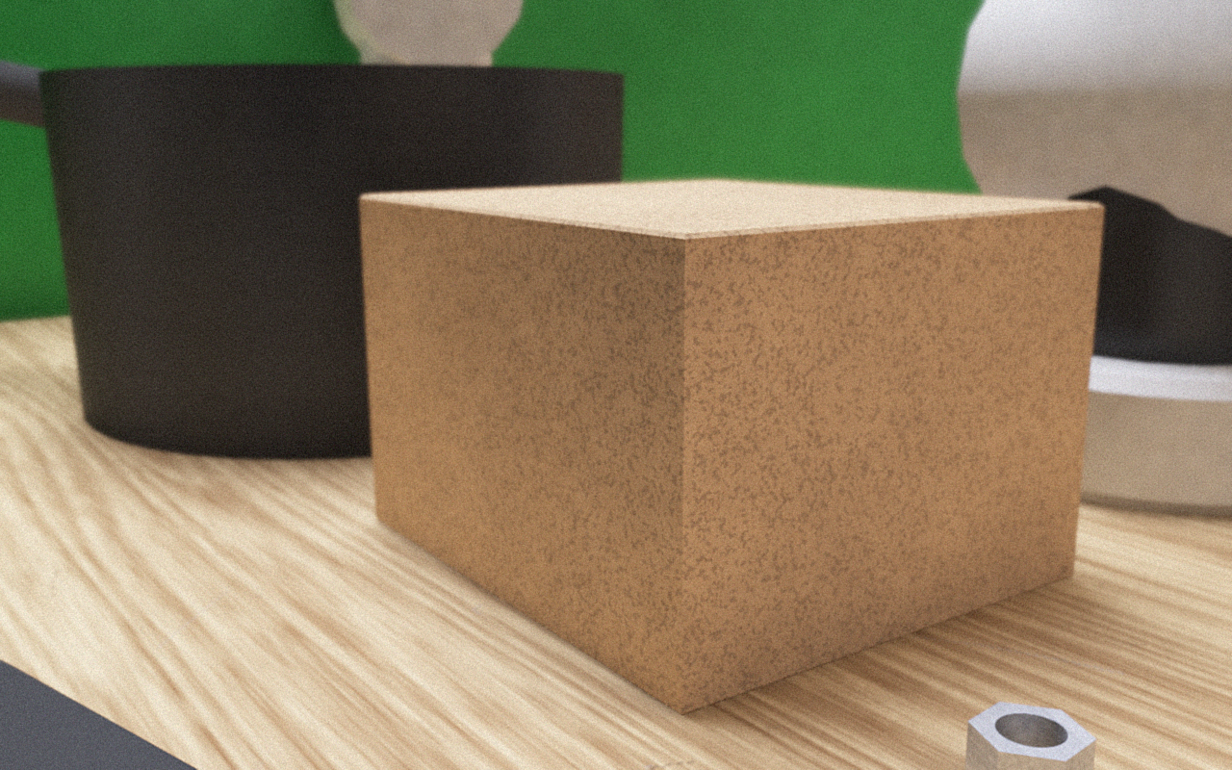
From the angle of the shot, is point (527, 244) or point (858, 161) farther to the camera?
point (858, 161)

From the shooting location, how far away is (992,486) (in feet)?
0.794

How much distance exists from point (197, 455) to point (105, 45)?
1.129 feet

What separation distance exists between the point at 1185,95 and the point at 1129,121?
0.67 inches

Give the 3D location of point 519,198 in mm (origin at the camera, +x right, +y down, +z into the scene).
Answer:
(-22, -42, 270)

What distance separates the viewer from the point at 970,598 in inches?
9.63

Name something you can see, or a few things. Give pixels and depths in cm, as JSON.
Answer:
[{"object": "box", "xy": [731, 411], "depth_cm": 19.8}]

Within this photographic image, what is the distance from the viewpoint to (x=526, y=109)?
0.362 m

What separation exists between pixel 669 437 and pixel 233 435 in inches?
8.04

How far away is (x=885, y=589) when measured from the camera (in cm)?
22.9

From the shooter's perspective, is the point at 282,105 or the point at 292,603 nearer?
the point at 292,603

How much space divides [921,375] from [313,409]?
19.8 cm

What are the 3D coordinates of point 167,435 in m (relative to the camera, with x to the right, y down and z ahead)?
(-0.137, 0.015, 0.367)

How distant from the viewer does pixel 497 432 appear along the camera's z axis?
24.5cm

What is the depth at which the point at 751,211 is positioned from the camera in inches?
9.08

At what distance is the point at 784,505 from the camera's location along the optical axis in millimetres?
209

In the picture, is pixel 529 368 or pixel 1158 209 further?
pixel 1158 209

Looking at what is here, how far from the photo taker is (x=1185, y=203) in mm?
305
